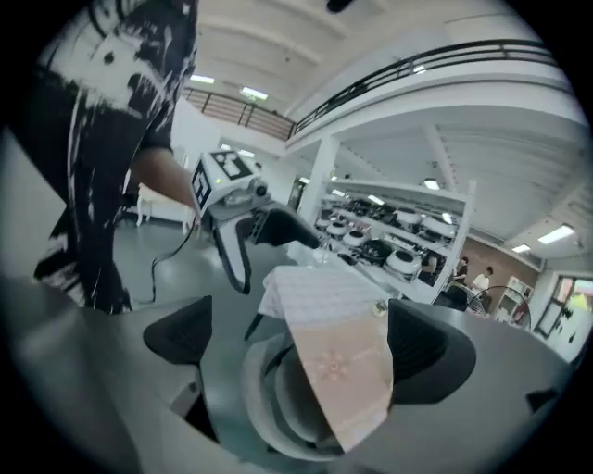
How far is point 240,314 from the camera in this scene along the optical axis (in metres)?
1.221

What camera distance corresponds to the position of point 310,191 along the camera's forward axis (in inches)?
95.74

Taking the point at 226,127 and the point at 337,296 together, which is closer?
the point at 337,296

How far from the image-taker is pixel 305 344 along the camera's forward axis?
1.190 ft

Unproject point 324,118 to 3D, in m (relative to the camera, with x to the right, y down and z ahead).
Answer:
(0.514, -2.098, 2.127)

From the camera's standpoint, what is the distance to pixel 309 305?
22.04 inches

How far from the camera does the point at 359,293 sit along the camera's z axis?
0.737 meters

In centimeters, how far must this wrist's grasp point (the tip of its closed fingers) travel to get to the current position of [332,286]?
72.3

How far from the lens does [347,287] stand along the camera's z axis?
2.533 feet

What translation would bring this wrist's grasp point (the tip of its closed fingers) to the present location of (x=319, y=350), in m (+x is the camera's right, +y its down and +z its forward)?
(0.075, 0.304, 0.244)

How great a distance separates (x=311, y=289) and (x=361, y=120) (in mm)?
2131

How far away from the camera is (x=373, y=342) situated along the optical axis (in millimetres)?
403

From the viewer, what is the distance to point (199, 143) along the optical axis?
2166 millimetres

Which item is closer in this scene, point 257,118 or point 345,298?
point 345,298

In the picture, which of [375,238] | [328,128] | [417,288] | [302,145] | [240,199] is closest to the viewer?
[240,199]

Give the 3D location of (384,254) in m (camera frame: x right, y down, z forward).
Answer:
(0.925, 0.220, 1.321)

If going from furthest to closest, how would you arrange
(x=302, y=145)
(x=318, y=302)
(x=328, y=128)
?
(x=302, y=145) > (x=328, y=128) > (x=318, y=302)

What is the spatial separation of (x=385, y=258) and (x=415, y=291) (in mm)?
435

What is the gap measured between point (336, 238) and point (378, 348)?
1.653m

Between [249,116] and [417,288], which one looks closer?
[417,288]

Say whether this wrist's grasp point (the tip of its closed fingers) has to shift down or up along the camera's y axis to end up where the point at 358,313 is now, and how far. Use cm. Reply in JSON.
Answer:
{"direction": "down", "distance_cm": 31.2}

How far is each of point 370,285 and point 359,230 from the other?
1.065m

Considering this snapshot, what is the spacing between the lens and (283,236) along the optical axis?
0.877 feet

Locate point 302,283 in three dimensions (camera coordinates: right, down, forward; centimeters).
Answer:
(3.1, 26.8, 71.5)

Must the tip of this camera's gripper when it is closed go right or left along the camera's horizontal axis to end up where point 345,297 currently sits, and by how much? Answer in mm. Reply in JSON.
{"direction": "right", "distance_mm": 258}

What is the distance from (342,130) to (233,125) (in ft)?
11.336
